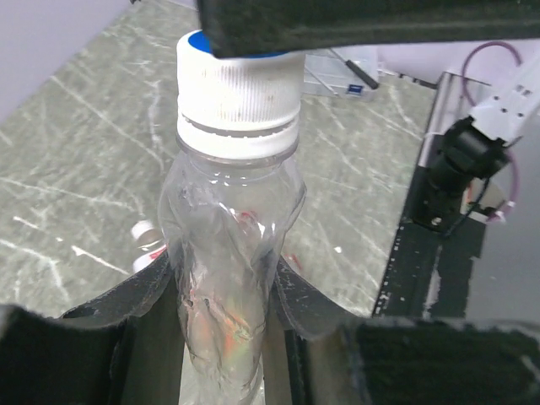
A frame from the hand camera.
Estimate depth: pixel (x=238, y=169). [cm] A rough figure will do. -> Close to 9 cm.
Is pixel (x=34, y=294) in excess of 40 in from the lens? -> No.
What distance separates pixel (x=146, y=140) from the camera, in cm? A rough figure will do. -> Around 63 cm.
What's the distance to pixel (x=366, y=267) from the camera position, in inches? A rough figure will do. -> Around 22 in.
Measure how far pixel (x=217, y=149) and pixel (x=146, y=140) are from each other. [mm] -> Looks like 593 mm.
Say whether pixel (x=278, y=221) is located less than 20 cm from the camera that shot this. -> Yes.
